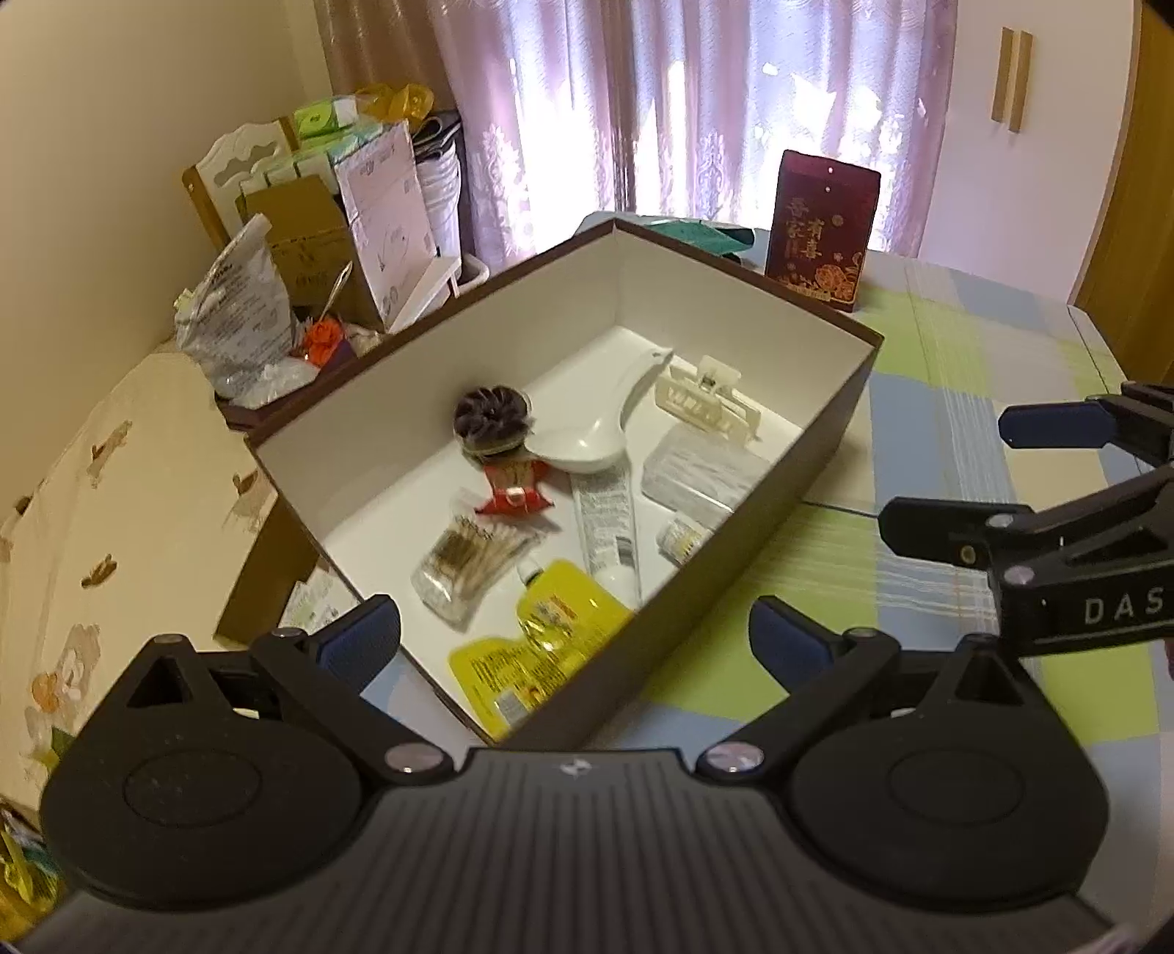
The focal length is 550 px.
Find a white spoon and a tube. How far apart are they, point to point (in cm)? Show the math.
White spoon: pixel (588, 448), depth ≈ 40.2 cm
Tube: pixel (605, 514), depth ≈ 36.4 cm
Gap in the image plane ≈ 4.7 cm
Depth gap = 40.2 − 36.4 = 3.8 cm
Straight-line distance = √(gap in the image plane² + depth gap²) = √(4.7² + 3.8²) = 6.0 cm
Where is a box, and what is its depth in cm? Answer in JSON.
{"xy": [365, 459], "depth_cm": 37.5}
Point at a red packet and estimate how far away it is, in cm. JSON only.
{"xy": [825, 200], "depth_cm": 45.5}
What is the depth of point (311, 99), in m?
1.425
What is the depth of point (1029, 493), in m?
0.361
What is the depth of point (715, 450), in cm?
38.1
